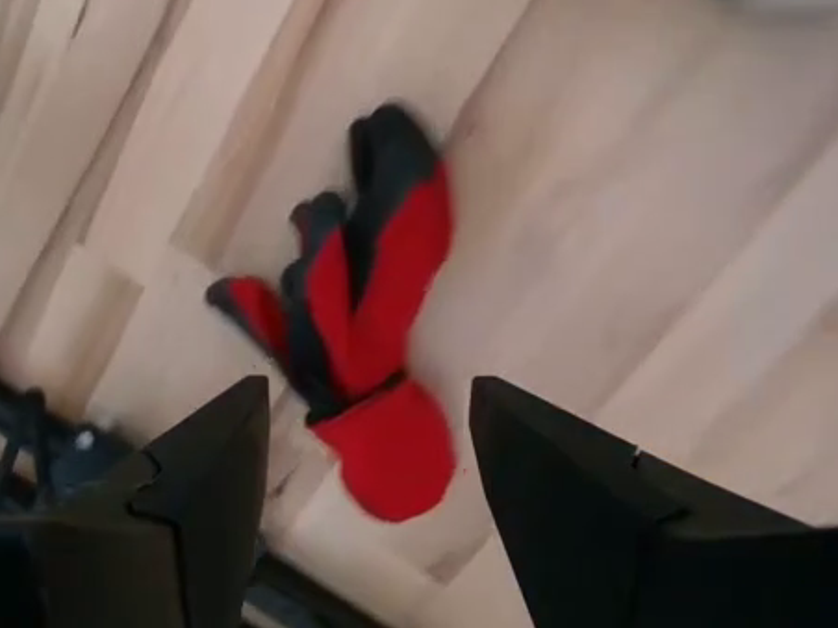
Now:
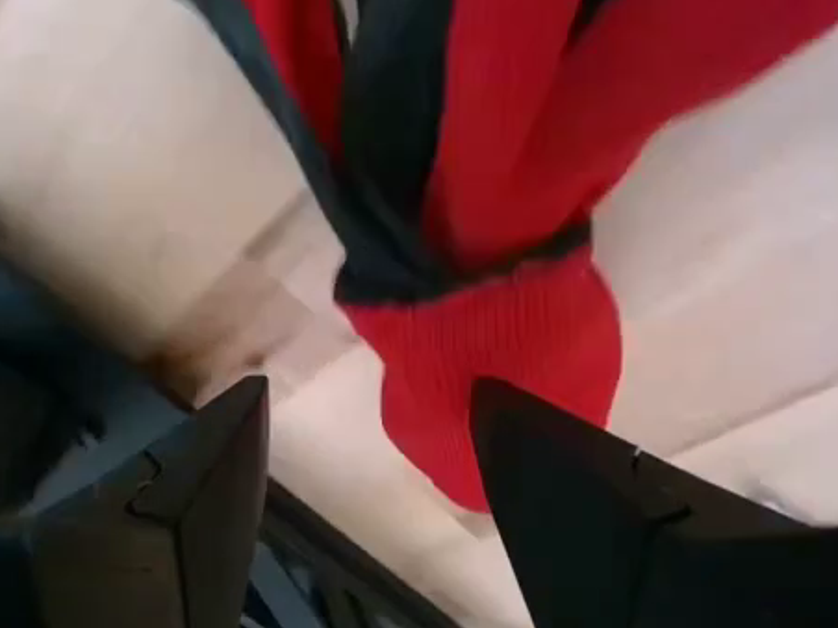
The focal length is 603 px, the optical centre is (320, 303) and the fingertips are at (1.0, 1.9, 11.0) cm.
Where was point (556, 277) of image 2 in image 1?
[396, 393]
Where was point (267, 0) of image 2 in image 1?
[253, 306]
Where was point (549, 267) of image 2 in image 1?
[391, 391]
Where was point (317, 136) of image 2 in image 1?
[283, 357]
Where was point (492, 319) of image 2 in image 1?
[369, 423]
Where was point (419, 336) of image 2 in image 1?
[342, 437]
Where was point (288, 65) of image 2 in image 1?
[265, 331]
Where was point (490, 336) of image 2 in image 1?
[370, 430]
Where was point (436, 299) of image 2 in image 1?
[345, 413]
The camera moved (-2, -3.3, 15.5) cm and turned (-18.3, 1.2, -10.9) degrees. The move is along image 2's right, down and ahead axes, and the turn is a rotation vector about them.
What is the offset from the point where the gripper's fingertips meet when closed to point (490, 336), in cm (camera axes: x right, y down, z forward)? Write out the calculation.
In image 1: (370, 430)
Lens distortion: small
Corrected for the turn = (370, 430) rotated by (18.3, -1.2, 10.9) degrees = (350, 242)
Shift in x = 350 - 490 = -140 px
Pixels from centre = 350 - 320 = 30 px
Depth = (focal length × move right - pixels from centre × move ahead) / shift = (603 × (-2) - 30 × 15.5) / (-140) = (-1206 - 465) / (-140) = -1671 / (-140) = 11.9 cm
Right of the camera = (x - centre x) × depth / focal length = (490 - 320) × 11.9 / 603 = 3.4 cm
Down from the camera = (y - centre y) × depth / focal length = (336 - 303) × 11.9 / 603 = 0.7 cm
Offset = (right, down, depth) - fingertips = (3.4, 0.7, 11.9) - (1.0, 1.9, 11.0) = (2.4, -1.2, 0.9) cm
Would the fingertips close on that exact spot? maybe
